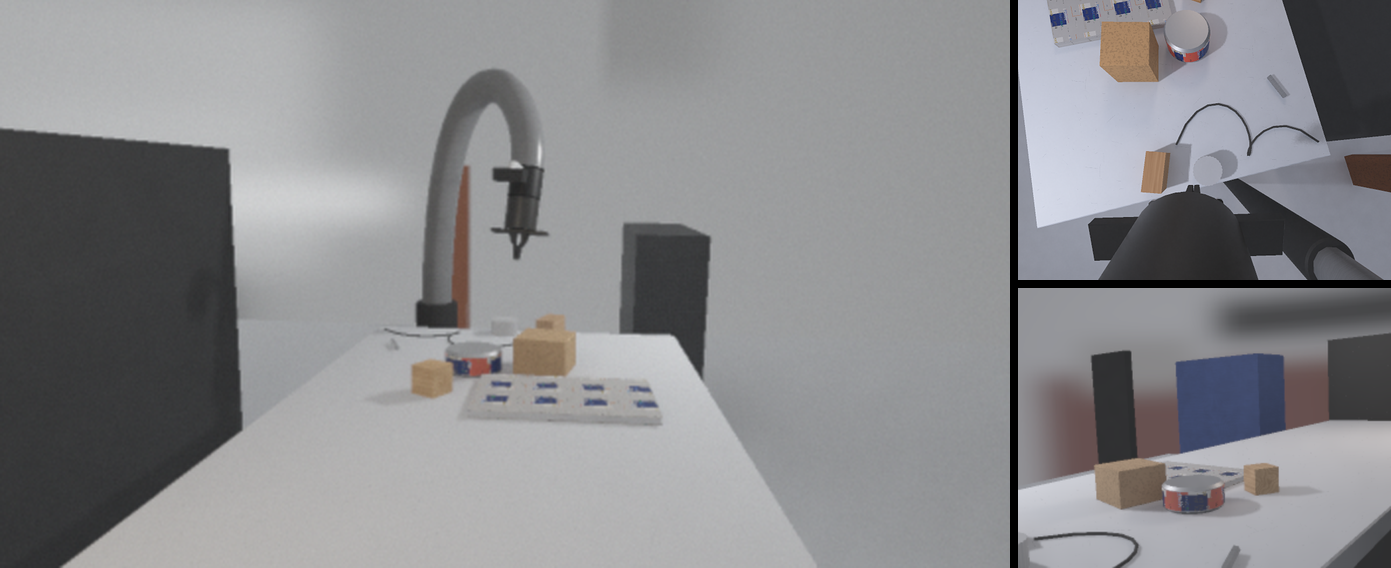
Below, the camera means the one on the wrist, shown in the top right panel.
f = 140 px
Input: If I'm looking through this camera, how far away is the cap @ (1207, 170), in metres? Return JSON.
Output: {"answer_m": 0.241}
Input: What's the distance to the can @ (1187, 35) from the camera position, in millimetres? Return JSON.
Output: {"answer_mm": 256}
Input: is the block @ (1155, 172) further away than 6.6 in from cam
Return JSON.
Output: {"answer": true}
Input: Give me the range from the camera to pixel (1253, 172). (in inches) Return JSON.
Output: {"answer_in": 10.7}
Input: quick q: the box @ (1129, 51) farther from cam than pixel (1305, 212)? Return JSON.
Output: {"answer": false}
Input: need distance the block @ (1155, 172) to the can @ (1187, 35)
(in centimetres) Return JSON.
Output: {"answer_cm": 24.3}
